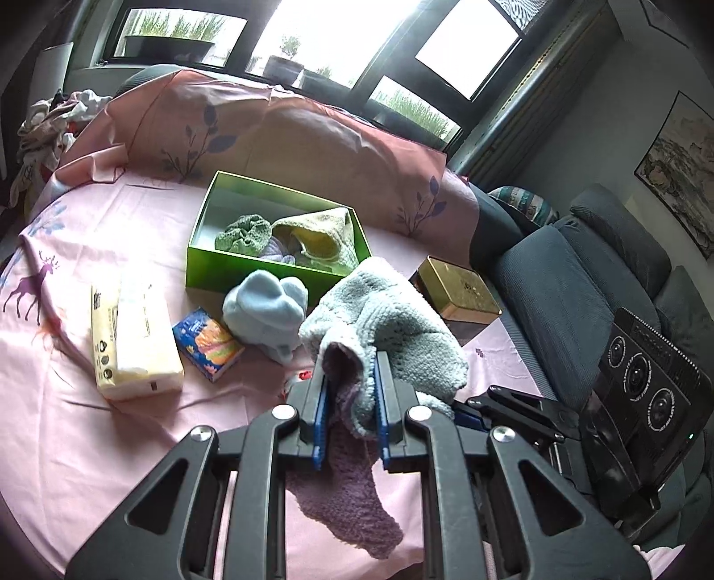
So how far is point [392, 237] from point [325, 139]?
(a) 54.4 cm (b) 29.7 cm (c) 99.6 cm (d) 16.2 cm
(b) 29.7 cm

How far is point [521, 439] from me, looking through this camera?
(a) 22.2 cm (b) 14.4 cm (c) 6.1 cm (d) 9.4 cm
(c) 6.1 cm

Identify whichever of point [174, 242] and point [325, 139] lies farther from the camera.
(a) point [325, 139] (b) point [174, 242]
(a) point [325, 139]

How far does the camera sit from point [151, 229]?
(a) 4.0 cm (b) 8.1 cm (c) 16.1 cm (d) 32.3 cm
(d) 32.3 cm

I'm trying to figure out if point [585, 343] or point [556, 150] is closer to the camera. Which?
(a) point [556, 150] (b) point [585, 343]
(b) point [585, 343]

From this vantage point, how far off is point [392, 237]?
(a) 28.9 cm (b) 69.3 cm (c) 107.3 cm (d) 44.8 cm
(b) 69.3 cm

